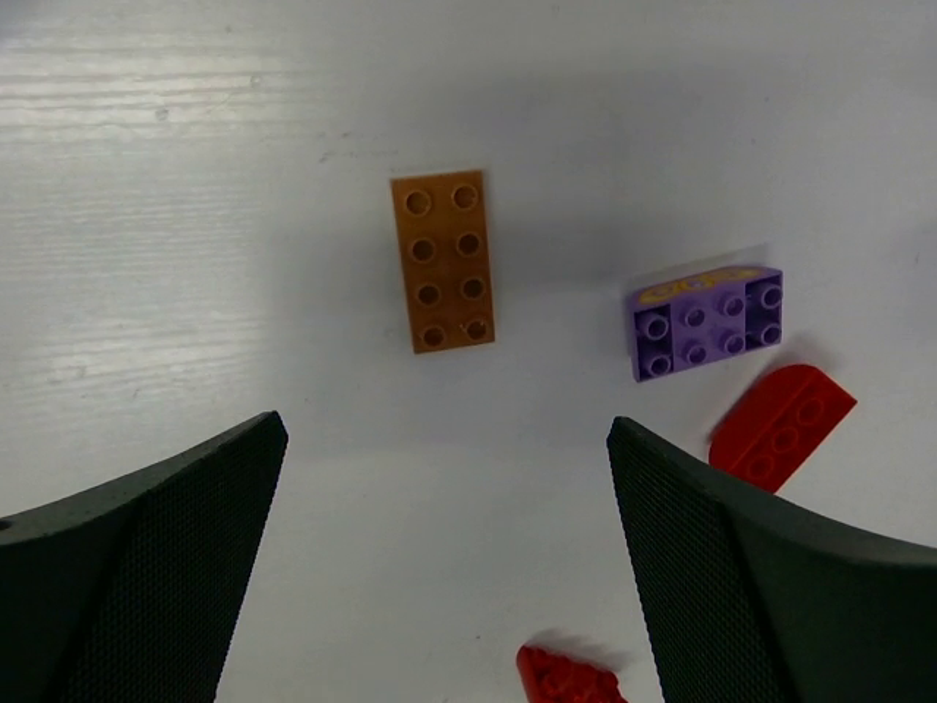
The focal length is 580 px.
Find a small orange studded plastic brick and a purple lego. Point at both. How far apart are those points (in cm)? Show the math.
Small orange studded plastic brick: pixel (437, 208), depth ≈ 19.7 cm
Purple lego: pixel (694, 321), depth ≈ 21.8 cm
Offset in the image plane ≈ 10.4 cm
Depth offset = 21.8 − 19.7 = 2.1 cm
Distance = √(offset in the image plane² + depth offset²) = √(10.4² + 2.1²) = 10.6 cm
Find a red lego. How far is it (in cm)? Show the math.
Position in the image: (795, 406)
Opposite edges: (744, 397), (808, 455)
Apparent size = √((808 − 744)² + (455 − 397)²) = 86 px
Physical size ≈ 3.7 cm
Distance from the camera = focal length × physical size / apparent size = 580 × 3.7 / 86 = 25.0 cm
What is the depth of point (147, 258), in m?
0.190
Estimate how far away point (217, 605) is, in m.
0.111
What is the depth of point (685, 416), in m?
0.254
